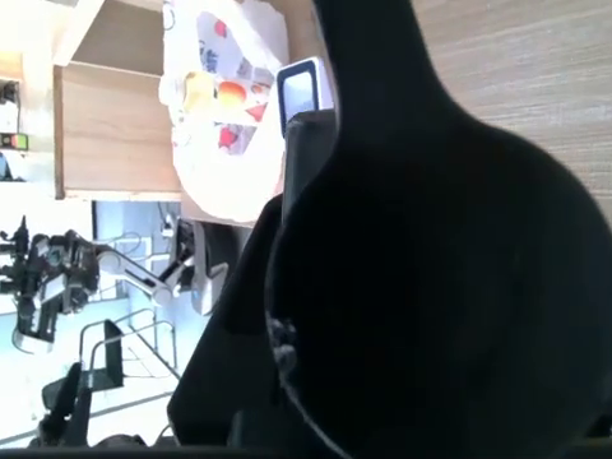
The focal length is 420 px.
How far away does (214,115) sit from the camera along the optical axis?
1.894 ft

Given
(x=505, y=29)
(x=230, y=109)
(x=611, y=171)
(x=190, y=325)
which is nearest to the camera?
(x=611, y=171)

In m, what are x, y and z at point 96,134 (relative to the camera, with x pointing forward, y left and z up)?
(0.924, 0.457, 0.208)

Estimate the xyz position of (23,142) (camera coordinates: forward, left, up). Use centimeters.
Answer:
(150.6, 100.0, 31.0)

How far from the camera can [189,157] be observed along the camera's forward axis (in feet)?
2.286

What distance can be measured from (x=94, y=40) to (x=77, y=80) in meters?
0.093

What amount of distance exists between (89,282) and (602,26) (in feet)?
6.535

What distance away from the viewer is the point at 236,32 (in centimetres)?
60.4

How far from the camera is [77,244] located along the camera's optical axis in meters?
2.069

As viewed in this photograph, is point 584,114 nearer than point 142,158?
Yes

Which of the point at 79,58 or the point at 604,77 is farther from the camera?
the point at 79,58

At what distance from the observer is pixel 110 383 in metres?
3.114

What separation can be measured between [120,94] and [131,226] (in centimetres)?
291.1

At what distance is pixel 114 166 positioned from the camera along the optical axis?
0.955m

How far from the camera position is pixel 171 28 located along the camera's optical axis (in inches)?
24.52

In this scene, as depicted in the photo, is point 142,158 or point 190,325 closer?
point 142,158

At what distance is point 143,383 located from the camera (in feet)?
10.440

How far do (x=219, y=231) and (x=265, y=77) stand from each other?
5.281 feet

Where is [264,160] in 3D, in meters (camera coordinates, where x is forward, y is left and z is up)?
(0.600, 0.058, 0.100)

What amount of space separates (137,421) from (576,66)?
3.168 metres

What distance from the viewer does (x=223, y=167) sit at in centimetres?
72.3

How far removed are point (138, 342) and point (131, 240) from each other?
844mm

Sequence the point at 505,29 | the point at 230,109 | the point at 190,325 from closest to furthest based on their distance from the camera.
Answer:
the point at 505,29, the point at 230,109, the point at 190,325
